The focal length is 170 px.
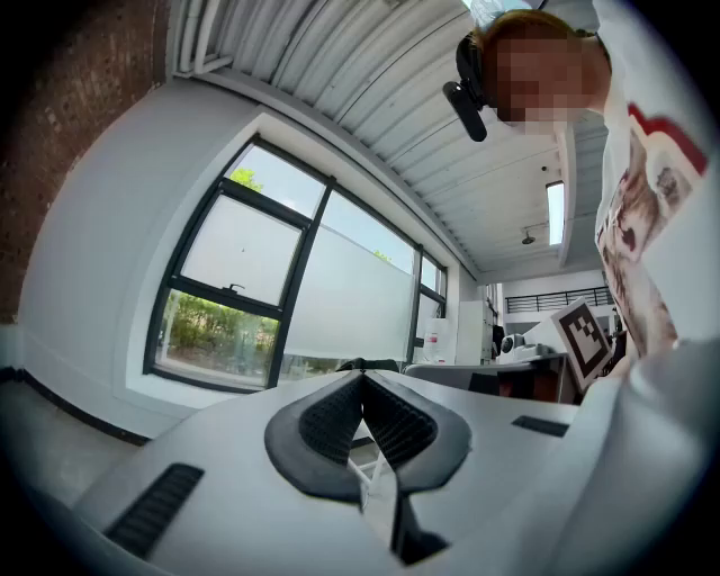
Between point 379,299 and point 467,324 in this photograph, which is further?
point 467,324

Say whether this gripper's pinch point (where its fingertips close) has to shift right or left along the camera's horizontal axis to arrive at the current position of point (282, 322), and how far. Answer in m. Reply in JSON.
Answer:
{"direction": "left", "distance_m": 0.628}

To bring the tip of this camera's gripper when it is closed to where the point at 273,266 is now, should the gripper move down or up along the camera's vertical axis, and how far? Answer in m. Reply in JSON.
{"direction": "up", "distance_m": 0.224}

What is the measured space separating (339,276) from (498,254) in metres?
3.32

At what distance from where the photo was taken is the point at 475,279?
3.67 metres

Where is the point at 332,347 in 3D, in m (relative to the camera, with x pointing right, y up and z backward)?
(-0.290, -0.597, -1.596)

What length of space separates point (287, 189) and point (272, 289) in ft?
3.25

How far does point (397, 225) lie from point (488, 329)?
2.38 metres

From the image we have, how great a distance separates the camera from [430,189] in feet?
6.60

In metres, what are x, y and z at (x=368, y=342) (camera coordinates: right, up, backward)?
(0.073, -0.642, -1.876)

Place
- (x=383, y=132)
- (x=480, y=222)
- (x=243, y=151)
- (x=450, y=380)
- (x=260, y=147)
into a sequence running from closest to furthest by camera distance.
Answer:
(x=450, y=380)
(x=243, y=151)
(x=260, y=147)
(x=383, y=132)
(x=480, y=222)

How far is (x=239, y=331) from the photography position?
113.1 cm

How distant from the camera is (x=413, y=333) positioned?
227.6 centimetres

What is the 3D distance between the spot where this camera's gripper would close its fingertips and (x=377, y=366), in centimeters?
127.0

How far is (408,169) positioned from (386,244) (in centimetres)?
102.2

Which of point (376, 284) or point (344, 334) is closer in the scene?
point (344, 334)

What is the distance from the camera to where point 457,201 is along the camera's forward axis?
207.6 cm

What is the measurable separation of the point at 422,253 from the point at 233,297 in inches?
102.70

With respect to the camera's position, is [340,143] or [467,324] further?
[467,324]

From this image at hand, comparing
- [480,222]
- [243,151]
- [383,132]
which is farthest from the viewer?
[480,222]

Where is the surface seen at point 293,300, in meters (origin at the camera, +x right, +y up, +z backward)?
(-0.563, -0.119, -1.323)

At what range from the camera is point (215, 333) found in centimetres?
101.8

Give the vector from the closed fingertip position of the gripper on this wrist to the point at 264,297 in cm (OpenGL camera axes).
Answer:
(-78.4, -3.6, -113.6)

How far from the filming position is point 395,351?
2136 mm

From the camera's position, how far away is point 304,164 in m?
1.56

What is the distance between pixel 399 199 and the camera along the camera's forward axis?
6.623 ft

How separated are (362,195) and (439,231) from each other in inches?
52.48
